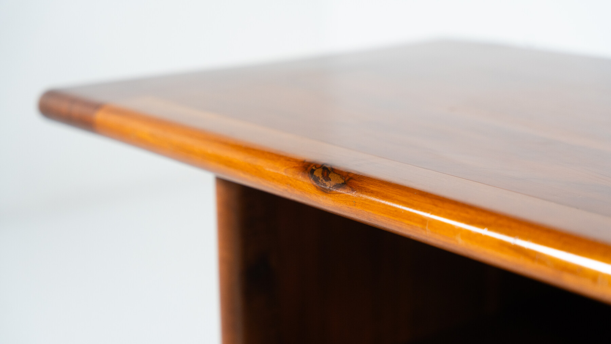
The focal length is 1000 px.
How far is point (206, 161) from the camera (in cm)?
61.1
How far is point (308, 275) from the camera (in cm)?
73.8
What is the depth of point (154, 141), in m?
0.651
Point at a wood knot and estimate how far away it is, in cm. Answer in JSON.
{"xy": [326, 178], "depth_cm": 54.5}
